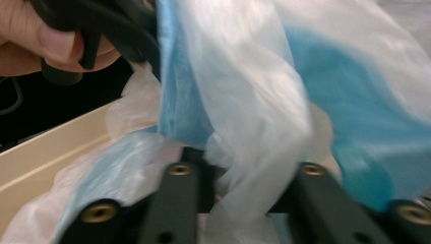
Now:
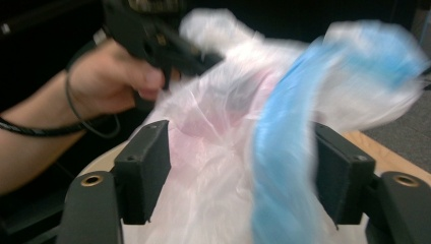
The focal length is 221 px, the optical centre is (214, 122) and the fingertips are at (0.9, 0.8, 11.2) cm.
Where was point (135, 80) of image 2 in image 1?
[23, 38]
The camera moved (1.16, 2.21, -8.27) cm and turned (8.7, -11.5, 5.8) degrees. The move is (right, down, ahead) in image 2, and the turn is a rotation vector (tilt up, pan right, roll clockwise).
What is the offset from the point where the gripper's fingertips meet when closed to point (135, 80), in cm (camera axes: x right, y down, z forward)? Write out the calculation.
In image 1: (23, 38)
Lens distortion: small
Without the rotation = (23, 38) rotated by (-8.7, 11.5, -5.8) degrees = (90, 97)
Disparity in x = 90 - 135 = -45 px
Pixels from centre = 90 - 214 = -124 px
Depth = (focal length · move right - pixels from centre · move ahead) / disparity = (221 · 1.16 - (-124) · (-8.27)) / (-45) = (256.36 - 1025.48) / (-45) = -769.12 / (-45) = 17.1 cm
Right of the camera = (x - centre x) · depth / focal length = (135 - 214) · 17.1 / 221 = -6.1 cm
Down from the camera = (y - centre y) · depth / focal length = (80 - 122) · 17.1 / 221 = -3.2 cm
Offset = (right, down, depth) - fingertips = (-6.1, -3.2, 17.1) - (0.9, 0.8, 11.2) = (-7.0, -4.0, 5.9) cm
Would closing now pinch that exact spot? no
